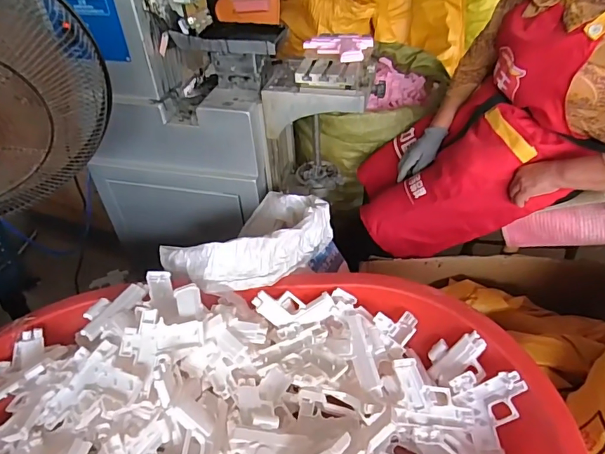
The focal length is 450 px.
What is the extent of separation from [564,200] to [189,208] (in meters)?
0.880

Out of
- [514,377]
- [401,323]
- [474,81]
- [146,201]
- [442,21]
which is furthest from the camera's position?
[442,21]

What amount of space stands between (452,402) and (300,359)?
260 millimetres

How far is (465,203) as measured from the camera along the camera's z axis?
977 mm

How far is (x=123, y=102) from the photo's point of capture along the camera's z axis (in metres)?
0.976

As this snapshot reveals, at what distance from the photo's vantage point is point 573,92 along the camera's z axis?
0.803m

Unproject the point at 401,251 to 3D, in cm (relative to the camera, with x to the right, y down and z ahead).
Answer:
(24.6, 6.1, 110.7)

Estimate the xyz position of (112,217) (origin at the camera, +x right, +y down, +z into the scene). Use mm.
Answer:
(-526, -27, 1237)

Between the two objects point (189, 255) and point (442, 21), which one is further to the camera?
point (442, 21)

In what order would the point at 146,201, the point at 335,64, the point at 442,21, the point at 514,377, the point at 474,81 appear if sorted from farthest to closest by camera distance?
the point at 442,21 → the point at 146,201 → the point at 474,81 → the point at 335,64 → the point at 514,377

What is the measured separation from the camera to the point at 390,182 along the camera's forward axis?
116.2 cm

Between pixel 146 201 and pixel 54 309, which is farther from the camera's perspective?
pixel 146 201

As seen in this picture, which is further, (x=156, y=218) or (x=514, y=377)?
(x=156, y=218)

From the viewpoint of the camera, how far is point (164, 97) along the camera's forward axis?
99.3 centimetres

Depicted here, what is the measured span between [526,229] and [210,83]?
0.841 m

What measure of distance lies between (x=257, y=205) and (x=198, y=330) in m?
0.400

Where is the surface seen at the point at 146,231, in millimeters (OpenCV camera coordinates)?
(-436, 14, 1248)

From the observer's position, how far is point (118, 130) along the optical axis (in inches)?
41.09

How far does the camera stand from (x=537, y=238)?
1043 mm

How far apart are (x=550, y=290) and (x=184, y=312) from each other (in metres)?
0.878

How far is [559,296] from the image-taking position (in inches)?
43.04

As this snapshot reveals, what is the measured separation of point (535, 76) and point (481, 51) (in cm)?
20.5

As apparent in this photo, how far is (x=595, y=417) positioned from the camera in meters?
0.680
